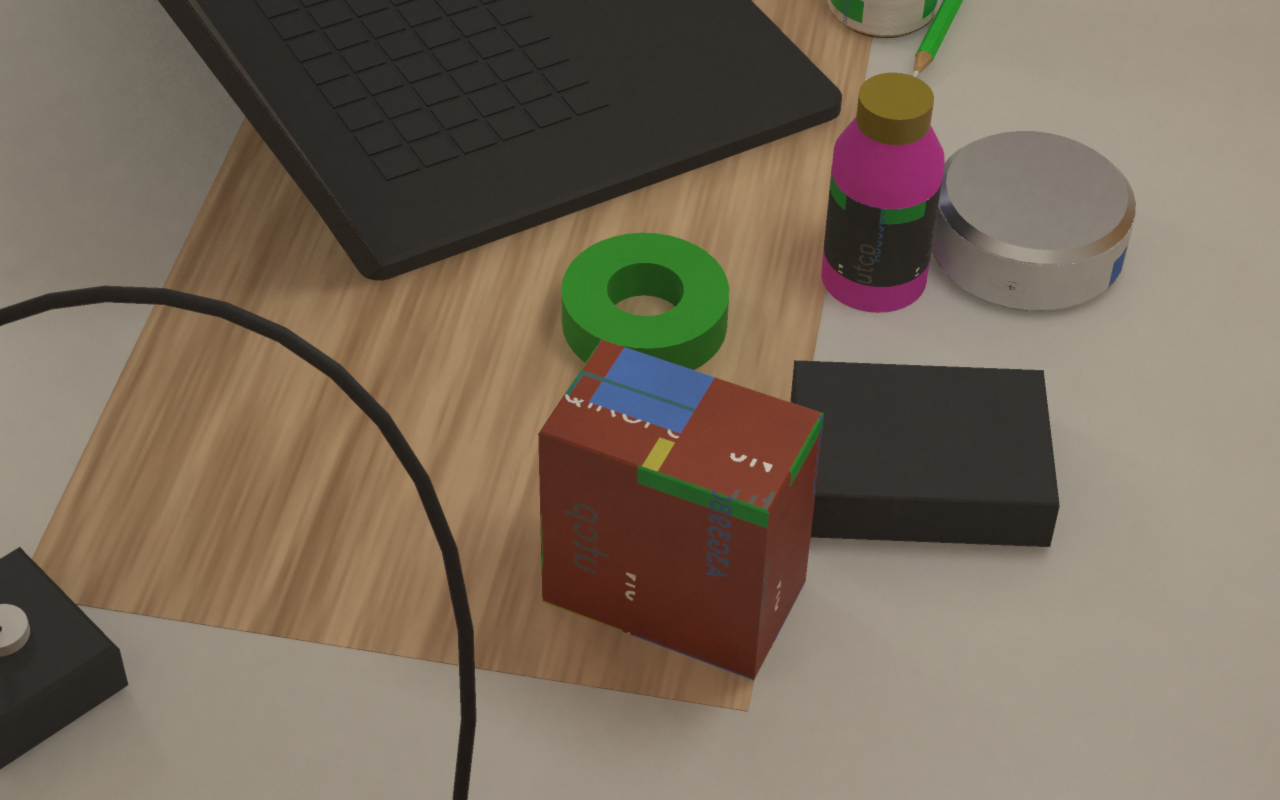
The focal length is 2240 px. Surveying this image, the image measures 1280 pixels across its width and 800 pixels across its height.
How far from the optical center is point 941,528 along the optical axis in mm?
856

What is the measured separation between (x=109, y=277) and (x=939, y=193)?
35.3cm

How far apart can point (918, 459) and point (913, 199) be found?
0.115m

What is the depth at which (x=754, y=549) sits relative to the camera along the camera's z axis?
764mm

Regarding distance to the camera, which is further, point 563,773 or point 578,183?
point 578,183

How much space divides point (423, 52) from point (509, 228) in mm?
124

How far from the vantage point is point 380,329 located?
938 mm

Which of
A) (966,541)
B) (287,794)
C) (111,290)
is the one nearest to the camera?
(111,290)

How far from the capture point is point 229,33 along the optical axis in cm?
105.7

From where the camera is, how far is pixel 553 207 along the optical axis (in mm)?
979

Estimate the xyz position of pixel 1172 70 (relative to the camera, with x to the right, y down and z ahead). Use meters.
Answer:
(0.254, -0.157, 1.069)

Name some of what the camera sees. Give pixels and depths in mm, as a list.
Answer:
- box [677,506]: 766 mm
- bottle [883,197]: 904 mm

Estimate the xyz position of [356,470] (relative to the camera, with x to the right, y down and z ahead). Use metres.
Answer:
(-0.112, 0.028, 0.884)

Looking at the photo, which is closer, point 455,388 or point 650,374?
point 650,374

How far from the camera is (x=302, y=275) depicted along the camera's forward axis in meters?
0.960

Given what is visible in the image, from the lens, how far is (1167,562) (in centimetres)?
85.8

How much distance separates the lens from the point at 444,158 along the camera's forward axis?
0.995 m

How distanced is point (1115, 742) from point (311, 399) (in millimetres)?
344
